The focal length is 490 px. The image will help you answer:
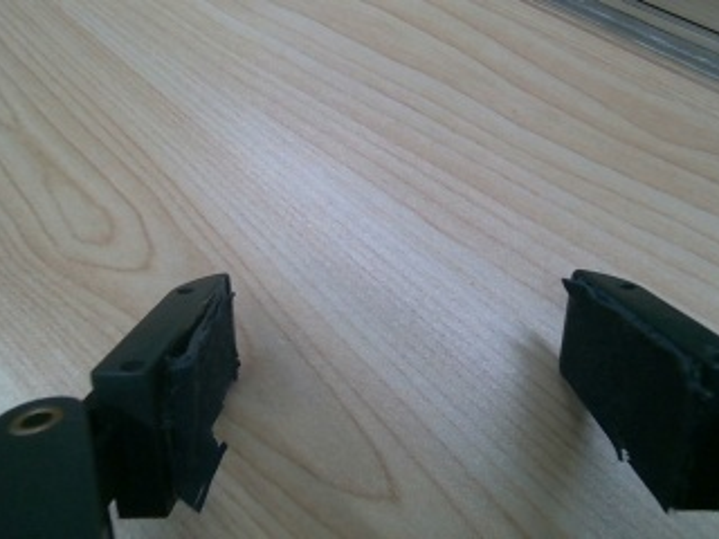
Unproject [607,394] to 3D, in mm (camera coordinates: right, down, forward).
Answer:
(39, 20, 77)

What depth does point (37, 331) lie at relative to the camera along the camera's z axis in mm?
109

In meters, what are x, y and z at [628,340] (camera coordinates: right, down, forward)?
(0.040, 0.010, 0.072)

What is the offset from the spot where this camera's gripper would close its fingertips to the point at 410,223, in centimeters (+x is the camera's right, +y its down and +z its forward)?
(0.4, -1.8, 1.1)

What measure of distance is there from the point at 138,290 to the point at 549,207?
103mm

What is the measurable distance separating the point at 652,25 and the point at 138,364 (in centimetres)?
18.7

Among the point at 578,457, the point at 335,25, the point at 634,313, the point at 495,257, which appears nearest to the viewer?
the point at 634,313

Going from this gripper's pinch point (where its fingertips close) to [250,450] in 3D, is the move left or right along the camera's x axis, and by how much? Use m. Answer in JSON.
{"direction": "left", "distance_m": 0.030}

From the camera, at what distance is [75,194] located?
0.13 meters

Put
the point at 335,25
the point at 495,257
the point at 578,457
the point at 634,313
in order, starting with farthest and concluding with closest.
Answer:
the point at 335,25 → the point at 495,257 → the point at 578,457 → the point at 634,313

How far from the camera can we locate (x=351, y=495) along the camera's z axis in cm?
9.2

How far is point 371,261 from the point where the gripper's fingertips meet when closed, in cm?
1.1

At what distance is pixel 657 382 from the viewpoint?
2.62 inches

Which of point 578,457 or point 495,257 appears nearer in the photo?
point 578,457

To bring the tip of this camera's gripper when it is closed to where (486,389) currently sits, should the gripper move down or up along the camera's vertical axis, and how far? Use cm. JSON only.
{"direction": "down", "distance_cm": 1.9}

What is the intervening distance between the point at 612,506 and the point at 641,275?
5.4 cm

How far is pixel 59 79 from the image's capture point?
0.494ft

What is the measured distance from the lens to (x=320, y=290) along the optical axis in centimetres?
11.4

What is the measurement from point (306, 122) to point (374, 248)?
0.154 ft

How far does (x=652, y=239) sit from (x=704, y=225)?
15 millimetres

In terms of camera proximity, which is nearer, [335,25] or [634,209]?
[634,209]

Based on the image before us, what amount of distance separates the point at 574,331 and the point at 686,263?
0.05 metres

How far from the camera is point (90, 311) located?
0.365ft

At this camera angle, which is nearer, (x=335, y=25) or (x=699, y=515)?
(x=699, y=515)

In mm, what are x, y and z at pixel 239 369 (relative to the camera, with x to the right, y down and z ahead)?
(-26, 22, 105)

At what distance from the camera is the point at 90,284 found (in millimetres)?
115

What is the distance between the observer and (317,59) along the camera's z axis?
15.5 centimetres
